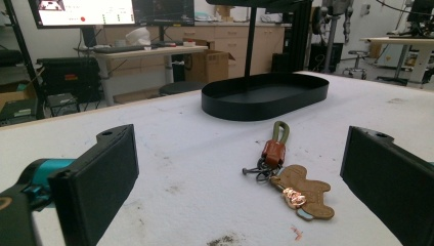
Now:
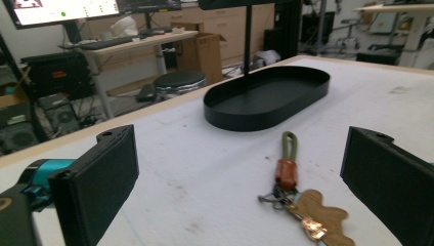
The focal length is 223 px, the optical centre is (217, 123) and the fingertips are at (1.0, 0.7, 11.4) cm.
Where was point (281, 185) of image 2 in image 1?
[267, 161]
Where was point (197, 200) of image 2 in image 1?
[180, 169]
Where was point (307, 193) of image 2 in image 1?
[291, 167]
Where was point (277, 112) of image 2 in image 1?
[273, 106]
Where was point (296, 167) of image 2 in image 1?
[284, 149]
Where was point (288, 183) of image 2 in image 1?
[273, 160]
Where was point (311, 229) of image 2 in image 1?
[292, 197]
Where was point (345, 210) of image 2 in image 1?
[328, 184]
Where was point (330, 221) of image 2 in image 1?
[311, 192]
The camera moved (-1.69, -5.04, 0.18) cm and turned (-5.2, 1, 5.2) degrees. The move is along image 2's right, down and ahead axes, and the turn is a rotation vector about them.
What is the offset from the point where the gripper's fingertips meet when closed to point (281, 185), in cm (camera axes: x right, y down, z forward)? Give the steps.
In image 1: (267, 161)
Lens distortion: small
Without the rotation = (267, 161) rotated by (5.2, -1, -5.2) degrees = (265, 136)
Disparity in y = 136 − 185 = -49 px
Pixels from centre = 136 − 123 = 13 px
Depth = (focal length × move down − pixels from centre × move ahead) / disparity = (223 × (-5.04) − 13 × 0.18) / (-49) = (-1123.92 − 2.34) / (-49) = -1126.26 / (-49) = 23.0 cm
Right of the camera = (x − centre x) × depth / focal length = (281 − 217) × 23.0 / 223 = 6.6 cm
Down from the camera = (y − centre y) × depth / focal length = (185 − 123) × 23.0 / 223 = 6.4 cm
Offset = (right, down, depth) − fingertips = (6.6, 6.4, 23.0) − (1.0, 0.7, 11.4) = (5.6, 5.7, 11.6) cm
Between the fingers? no
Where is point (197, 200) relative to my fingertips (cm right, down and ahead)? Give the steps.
In image 1: (180, 169)
Lens distortion: small
Without the rotation = (180, 169) rotated by (5.2, -1, -5.2) degrees = (180, 152)
Disparity in y = 152 − 200 = -48 px
Pixels from centre = 152 − 123 = 29 px
Depth = (focal length × move down − pixels from centre × move ahead) / disparity = (223 × (-5.04) − 29 × 0.18) / (-48) = (-1123.92 − 5.22) / (-48) = -1129.14 / (-48) = 23.5 cm
Right of the camera = (x − centre x) × depth / focal length = (197 − 217) × 23.5 / 223 = -2.1 cm
Down from the camera = (y − centre y) × depth / focal length = (200 − 123) × 23.5 / 223 = 8.1 cm
Offset = (right, down, depth) − fingertips = (-2.1, 8.1, 23.5) − (1.0, 0.7, 11.4) = (-3.1, 7.4, 12.1) cm
Between the fingers? no
